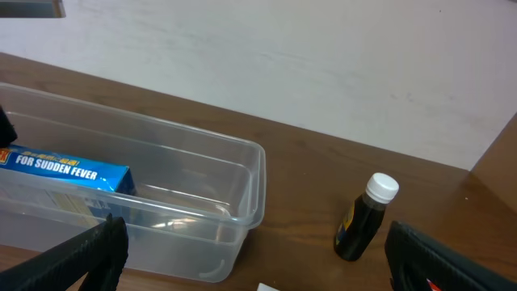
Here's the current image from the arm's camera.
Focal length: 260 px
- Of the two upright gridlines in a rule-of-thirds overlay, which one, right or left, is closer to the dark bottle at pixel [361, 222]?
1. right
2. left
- 1
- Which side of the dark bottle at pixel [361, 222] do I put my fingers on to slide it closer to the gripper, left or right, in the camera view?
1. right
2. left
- 1
